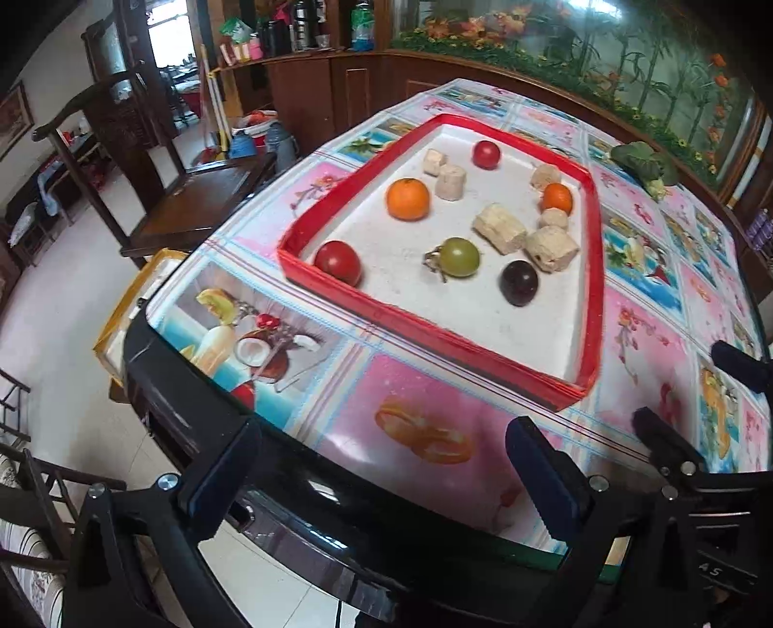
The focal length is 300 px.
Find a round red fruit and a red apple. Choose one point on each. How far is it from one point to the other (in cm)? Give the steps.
Round red fruit: pixel (336, 258), depth ≈ 16.3 cm
Red apple: pixel (487, 153), depth ≈ 24.8 cm
Offset across the image ≈ 19.2 cm
Depth offset = 24.8 - 16.3 = 8.5 cm
Straight-line distance = √(offset across the image² + depth offset²) = √(19.2² + 8.5²) = 21.0 cm
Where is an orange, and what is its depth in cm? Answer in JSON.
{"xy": [406, 194], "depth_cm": 19.7}
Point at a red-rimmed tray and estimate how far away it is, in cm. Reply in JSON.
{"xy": [543, 349], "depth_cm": 16.5}
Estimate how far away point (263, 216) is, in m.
0.213
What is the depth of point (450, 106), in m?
0.363
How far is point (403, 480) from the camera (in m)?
0.131
